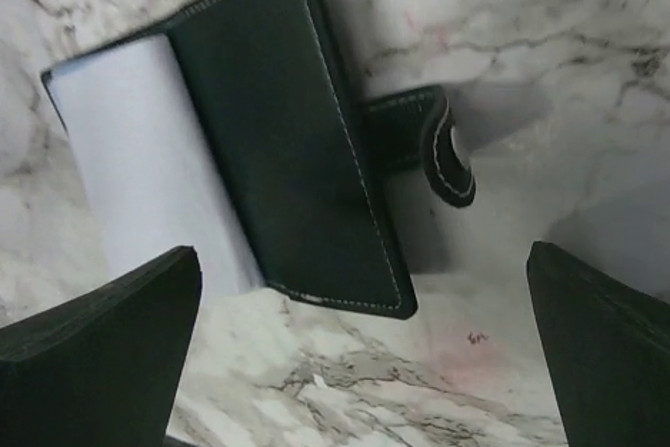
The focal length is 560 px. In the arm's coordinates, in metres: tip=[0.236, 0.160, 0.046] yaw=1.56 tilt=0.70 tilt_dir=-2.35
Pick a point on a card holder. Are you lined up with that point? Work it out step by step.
Card holder: pixel (303, 154)
Where the gripper would land if lowered straight down: (381, 241)
Offset right in the picture ~ -0.027 m
Offset up in the picture ~ 0.020 m
Picture right, in the arm's axes = (cos(yaw), sin(yaw)) = (cos(1.56), sin(1.56)) = (0.011, 1.000)
Picture up, in the arm's axes = (-sin(yaw), cos(yaw)) = (-1.000, 0.011)
Move = offset right * picture right + offset up * picture up = -0.027 * (0.011, 1.000) + 0.020 * (-1.000, 0.011) = (-0.020, -0.027) m
New position = tip + move = (0.236, 0.160) + (-0.020, -0.027) = (0.216, 0.133) m
Length of the move = sqrt((-0.020)**2 + (-0.027)**2) = 0.034 m
Lined up (within 0.02 m)? 0.034 >= 0.02, so no
